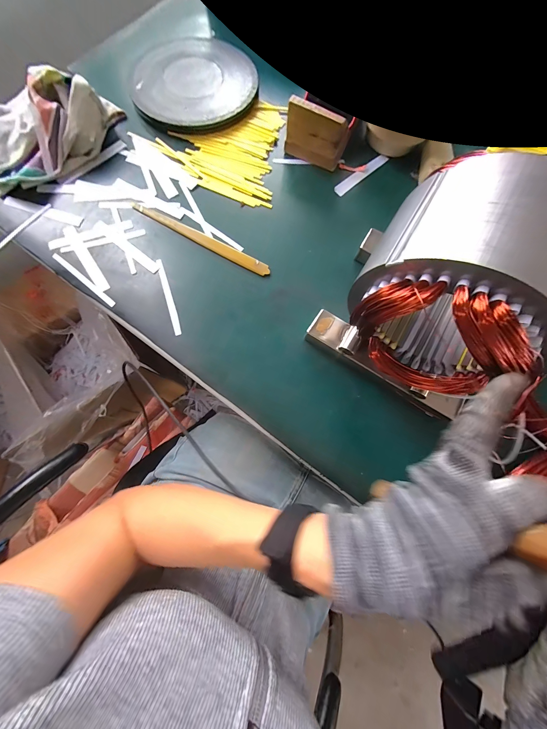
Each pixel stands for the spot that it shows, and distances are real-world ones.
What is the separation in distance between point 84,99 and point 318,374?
1.561ft

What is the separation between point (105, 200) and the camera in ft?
1.219

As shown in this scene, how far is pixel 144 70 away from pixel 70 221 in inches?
11.14

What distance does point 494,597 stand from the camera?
141 millimetres

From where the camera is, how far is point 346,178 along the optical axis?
1.321 feet

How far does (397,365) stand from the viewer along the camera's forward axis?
269mm

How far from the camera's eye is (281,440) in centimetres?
31.7

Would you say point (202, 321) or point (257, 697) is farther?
point (202, 321)

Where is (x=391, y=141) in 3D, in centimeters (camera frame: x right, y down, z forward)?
(17.6, -33.3, 40.0)

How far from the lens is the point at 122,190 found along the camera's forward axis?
378 millimetres

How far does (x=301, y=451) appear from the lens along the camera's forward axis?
0.316 m

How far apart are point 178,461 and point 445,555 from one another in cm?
41.7

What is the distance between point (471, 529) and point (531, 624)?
177 mm

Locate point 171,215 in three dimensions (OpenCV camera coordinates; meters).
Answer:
(-0.143, -0.209, 0.374)

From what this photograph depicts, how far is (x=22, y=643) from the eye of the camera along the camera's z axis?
135 millimetres

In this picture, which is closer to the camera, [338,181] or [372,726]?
[338,181]

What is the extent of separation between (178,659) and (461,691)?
293mm

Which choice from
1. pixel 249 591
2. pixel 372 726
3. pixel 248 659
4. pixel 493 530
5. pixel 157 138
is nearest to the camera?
pixel 493 530

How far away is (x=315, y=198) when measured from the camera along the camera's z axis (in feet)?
1.288

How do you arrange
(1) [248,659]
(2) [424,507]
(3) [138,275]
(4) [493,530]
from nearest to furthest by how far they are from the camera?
(4) [493,530], (2) [424,507], (1) [248,659], (3) [138,275]

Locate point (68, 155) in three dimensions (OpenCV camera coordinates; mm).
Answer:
(-285, -292, 373)

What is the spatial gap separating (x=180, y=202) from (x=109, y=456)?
1.493 ft

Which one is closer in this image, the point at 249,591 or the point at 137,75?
the point at 249,591
